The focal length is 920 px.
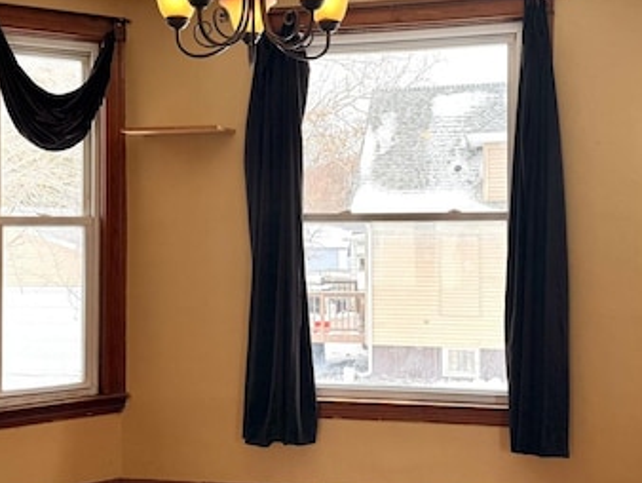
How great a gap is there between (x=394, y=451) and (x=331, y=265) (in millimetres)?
979

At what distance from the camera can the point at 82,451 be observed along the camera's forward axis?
4.78 m

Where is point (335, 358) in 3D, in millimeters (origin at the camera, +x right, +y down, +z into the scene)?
(72, 598, 4724)

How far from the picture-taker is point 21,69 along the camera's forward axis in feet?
14.7

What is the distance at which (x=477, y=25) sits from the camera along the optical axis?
4.49 meters

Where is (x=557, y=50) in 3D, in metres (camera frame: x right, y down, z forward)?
(1.13, -0.91, 4.39)

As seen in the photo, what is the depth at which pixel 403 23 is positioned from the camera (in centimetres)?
454

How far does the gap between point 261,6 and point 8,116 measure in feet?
7.19

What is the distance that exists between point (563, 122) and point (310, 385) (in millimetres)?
1769

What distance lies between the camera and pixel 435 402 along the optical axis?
4559 mm

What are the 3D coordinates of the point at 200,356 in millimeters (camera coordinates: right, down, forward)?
(-631, 601, 4818)

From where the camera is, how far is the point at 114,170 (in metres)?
4.81

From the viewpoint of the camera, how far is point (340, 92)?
4.68m

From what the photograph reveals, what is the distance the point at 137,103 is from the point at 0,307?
4.12 feet

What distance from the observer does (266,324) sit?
15.1 feet

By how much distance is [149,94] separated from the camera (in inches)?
191

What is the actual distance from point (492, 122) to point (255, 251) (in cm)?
133

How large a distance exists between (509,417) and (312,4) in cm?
247
